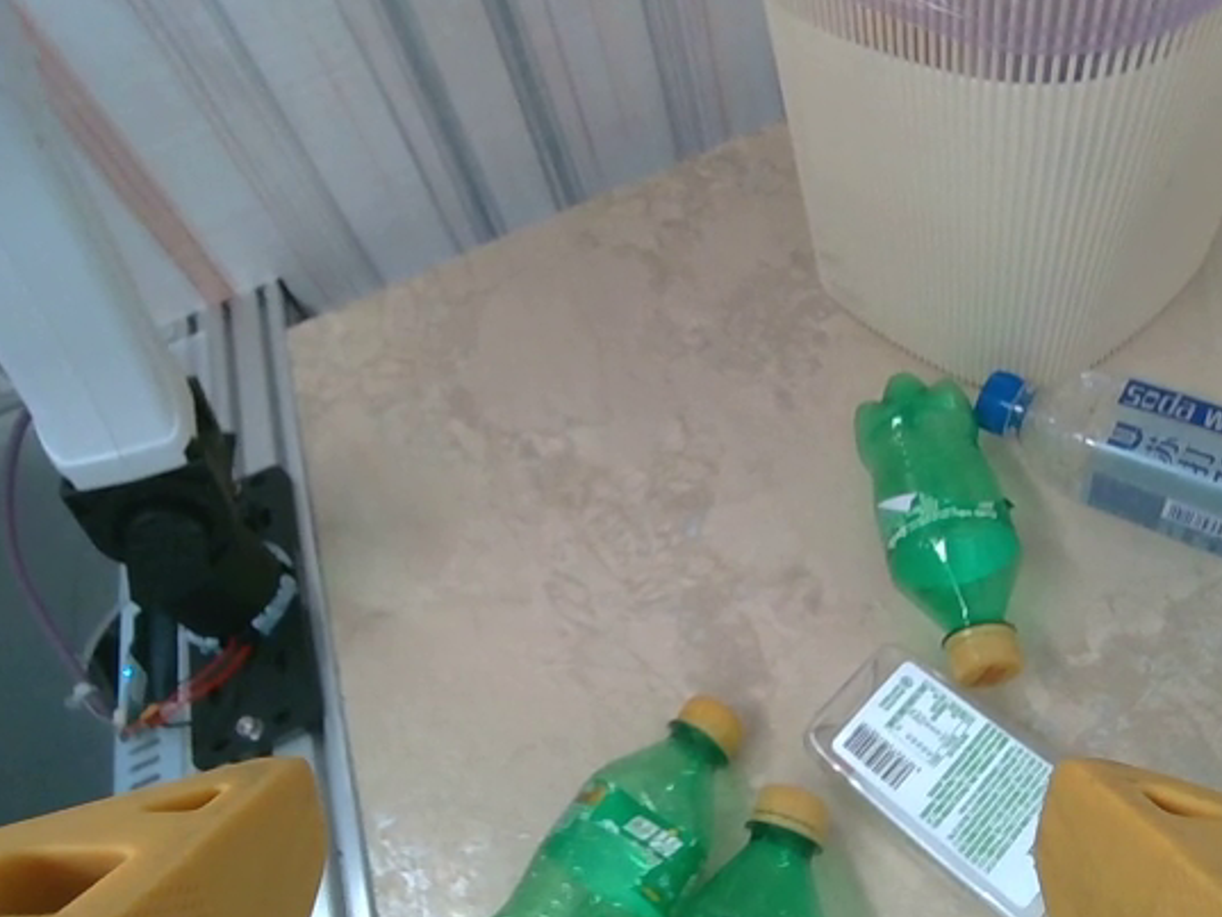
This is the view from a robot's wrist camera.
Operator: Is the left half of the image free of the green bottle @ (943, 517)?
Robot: yes
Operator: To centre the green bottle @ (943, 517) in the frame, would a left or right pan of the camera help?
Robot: right
